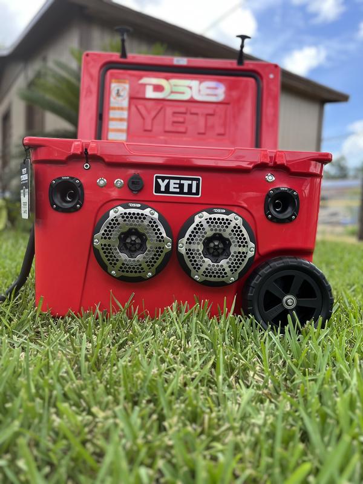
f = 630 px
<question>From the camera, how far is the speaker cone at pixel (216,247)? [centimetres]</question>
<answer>It's roughly 145.0 cm from the lens.</answer>
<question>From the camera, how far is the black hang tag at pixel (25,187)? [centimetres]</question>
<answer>It's roughly 144.7 cm from the lens.</answer>
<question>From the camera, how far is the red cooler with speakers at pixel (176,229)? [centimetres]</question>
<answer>It's roughly 146.4 cm from the lens.</answer>
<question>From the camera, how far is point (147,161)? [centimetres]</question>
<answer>It's roughly 143.2 cm from the lens.</answer>
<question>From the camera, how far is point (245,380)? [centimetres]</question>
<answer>It's roughly 122.9 cm from the lens.</answer>
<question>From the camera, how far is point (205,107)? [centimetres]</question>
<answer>It's roughly 187.0 cm from the lens.</answer>
